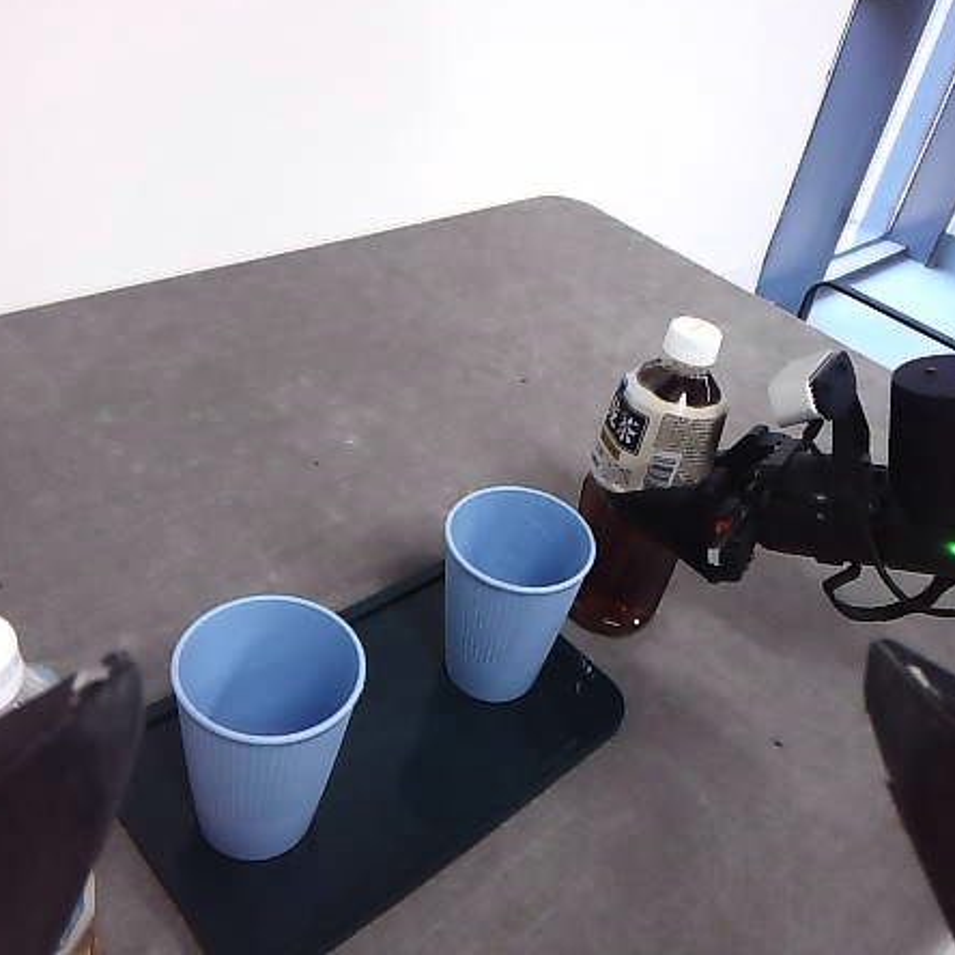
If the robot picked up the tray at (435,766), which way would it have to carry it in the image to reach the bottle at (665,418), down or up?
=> up
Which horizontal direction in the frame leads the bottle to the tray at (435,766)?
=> left
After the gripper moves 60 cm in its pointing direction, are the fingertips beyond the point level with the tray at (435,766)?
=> Yes
